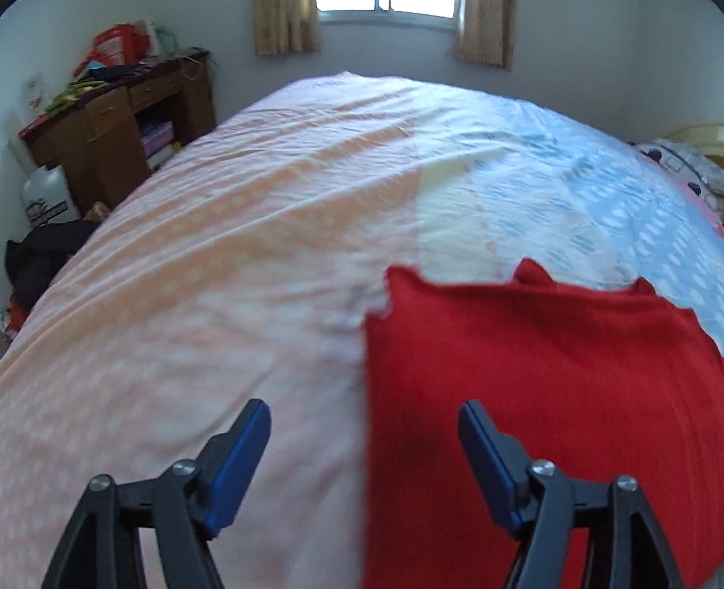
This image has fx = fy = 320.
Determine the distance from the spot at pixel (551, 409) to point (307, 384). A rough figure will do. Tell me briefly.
That's roughly 5 in.
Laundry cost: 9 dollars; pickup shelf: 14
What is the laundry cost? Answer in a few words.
9 dollars
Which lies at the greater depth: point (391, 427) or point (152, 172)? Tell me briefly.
That's point (152, 172).
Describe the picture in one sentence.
Two black and blue grippers reach over a bed with a pastel patterned cover and a piece of red fabric on it, with a cluttered desk and a curtained window in the background.
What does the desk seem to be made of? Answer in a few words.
Dark brown wood
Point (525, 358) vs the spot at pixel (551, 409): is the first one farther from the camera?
yep
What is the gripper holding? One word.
Nothing
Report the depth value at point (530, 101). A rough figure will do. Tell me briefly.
57 in.
